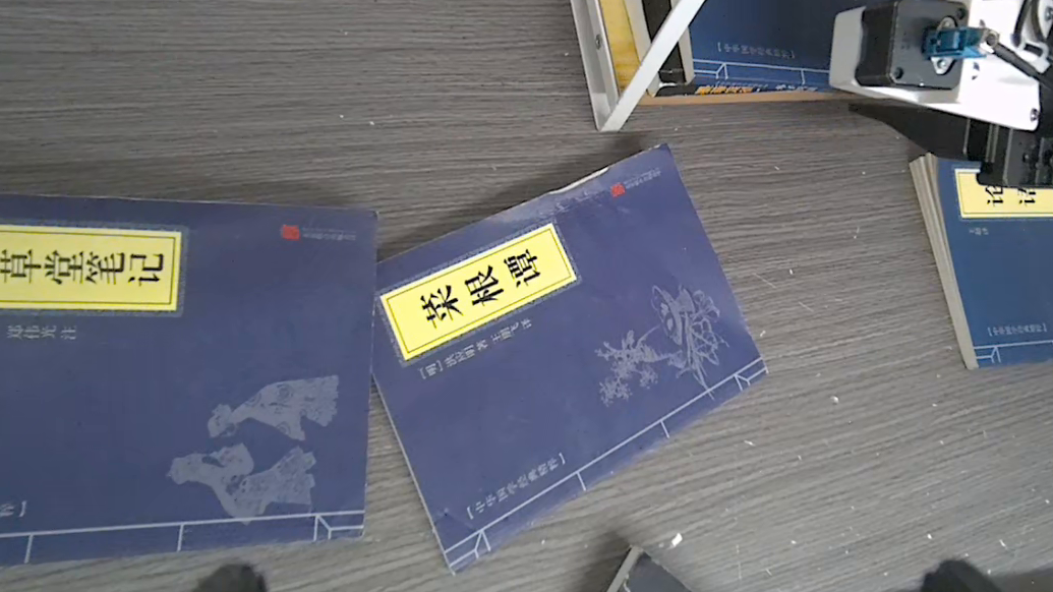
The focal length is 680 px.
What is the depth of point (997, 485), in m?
0.398
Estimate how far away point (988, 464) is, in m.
0.401
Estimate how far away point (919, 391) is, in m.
0.403
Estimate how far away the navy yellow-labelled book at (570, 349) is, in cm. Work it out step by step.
Real size ~ 18.3 cm
Opposite edges: (395, 427), (725, 281)
Apparent size = sqrt((725 - 395)**2 + (427 - 281)**2) = 361 px
Depth = focal length * real size / apparent size = 680 * 18.3 / 361 = 34.5 cm
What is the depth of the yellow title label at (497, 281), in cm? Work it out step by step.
Real size ~ 9.1 cm
Opposite edges: (391, 329), (564, 252)
Apparent size = sqrt((564 - 391)**2 + (329 - 252)**2) = 189 px
Depth = focal length * real size / apparent size = 680 * 9.1 / 189 = 32.7 cm
